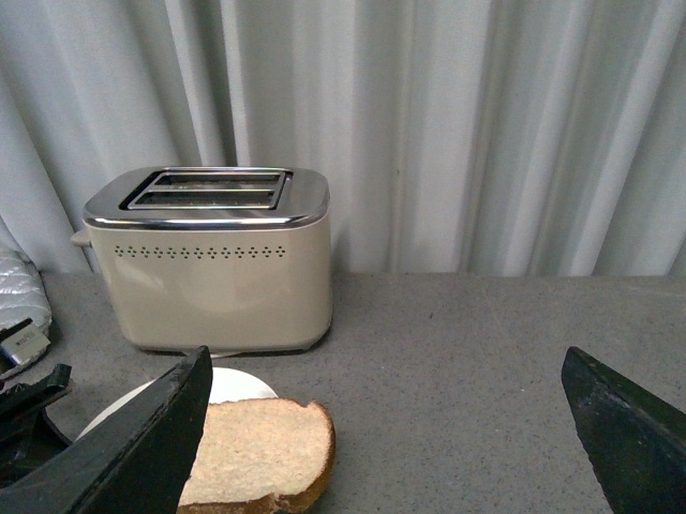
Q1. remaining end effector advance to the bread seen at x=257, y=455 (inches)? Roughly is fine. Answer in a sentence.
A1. The forward offset of the bread seen at x=257, y=455 from the gripper's fingertips along the approach axis is 5 in.

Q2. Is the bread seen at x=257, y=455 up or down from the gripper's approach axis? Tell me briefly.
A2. Move down.

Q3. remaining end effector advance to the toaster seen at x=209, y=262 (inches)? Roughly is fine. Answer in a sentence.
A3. The forward offset of the toaster seen at x=209, y=262 from the gripper's fingertips along the approach axis is 11 in.

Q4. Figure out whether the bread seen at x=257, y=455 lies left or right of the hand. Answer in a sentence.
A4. The bread seen at x=257, y=455 is positioned to the gripper's left.

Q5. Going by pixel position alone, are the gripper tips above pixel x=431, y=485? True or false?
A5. True.

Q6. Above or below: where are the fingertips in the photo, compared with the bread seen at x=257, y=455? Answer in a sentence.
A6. In the photo, the fingertips are above the bread seen at x=257, y=455.

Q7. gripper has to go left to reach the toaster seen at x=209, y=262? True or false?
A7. True

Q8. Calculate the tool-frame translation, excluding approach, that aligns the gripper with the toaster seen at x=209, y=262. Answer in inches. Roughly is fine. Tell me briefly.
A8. Go 6 in left and 6 in down.

